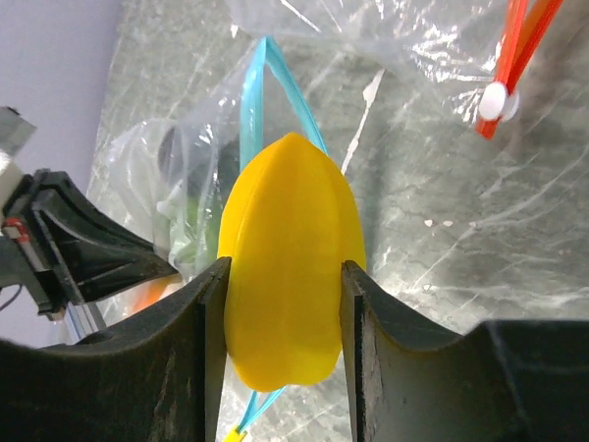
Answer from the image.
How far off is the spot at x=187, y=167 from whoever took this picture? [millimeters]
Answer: 300 mm.
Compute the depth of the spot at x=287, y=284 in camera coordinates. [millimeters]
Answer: 131 mm.
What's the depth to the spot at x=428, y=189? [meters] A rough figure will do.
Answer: 0.21 m.
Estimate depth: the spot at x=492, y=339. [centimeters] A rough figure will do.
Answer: 4 cm.
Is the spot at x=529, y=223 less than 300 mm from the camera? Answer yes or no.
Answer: Yes.
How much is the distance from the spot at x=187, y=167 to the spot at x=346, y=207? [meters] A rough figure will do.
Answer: 0.19 m.
